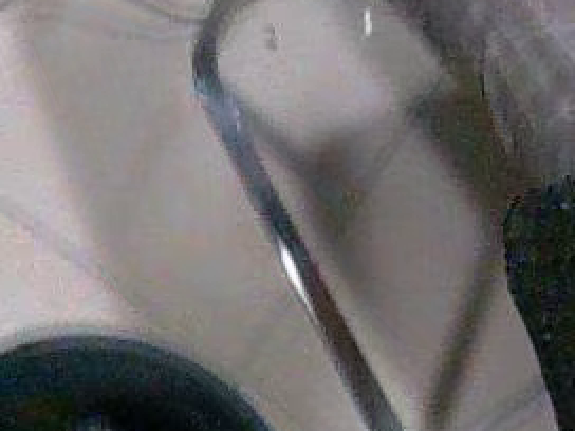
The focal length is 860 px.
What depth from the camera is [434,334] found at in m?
0.81

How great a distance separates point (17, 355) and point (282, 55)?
521 millimetres

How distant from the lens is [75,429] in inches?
23.33

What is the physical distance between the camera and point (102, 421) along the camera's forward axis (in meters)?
0.59

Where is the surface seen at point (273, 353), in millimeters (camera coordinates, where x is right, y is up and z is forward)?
(-14, -120, 774)

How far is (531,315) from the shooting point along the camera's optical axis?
0.10m

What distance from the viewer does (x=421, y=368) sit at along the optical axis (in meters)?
0.79

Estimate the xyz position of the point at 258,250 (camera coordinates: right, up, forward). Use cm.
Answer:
(-2.9, -3.2, 81.8)

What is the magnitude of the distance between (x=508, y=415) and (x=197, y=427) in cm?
33.4

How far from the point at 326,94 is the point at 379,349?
274mm

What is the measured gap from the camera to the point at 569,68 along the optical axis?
43.8cm

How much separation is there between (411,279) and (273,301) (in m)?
0.13

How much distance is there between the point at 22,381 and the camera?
20.63 inches

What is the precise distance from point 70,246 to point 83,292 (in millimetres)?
47

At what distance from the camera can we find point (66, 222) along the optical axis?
0.80m

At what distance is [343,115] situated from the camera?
0.90 m

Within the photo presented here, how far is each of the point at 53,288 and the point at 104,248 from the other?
0.06 m

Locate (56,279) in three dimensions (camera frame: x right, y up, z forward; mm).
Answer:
(-211, -59, 771)
